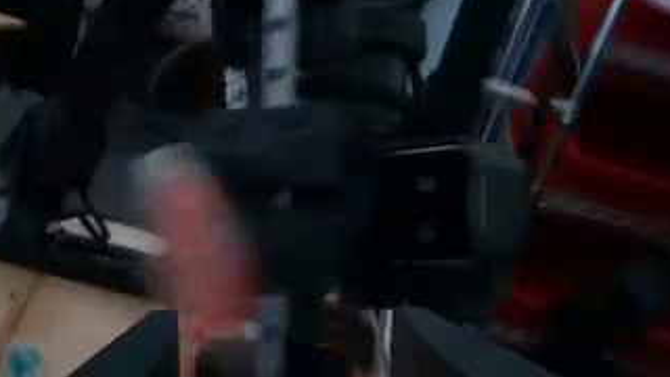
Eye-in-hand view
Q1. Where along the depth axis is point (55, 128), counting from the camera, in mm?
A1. The camera is 583 mm from point (55, 128).

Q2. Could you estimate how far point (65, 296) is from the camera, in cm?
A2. I'd say 61.5 cm.

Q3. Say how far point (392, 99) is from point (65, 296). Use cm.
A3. I'd say 44.9 cm.

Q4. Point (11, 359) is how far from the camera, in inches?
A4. Approximately 19.0 in.

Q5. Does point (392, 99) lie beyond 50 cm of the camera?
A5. no

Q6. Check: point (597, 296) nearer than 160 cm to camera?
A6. yes

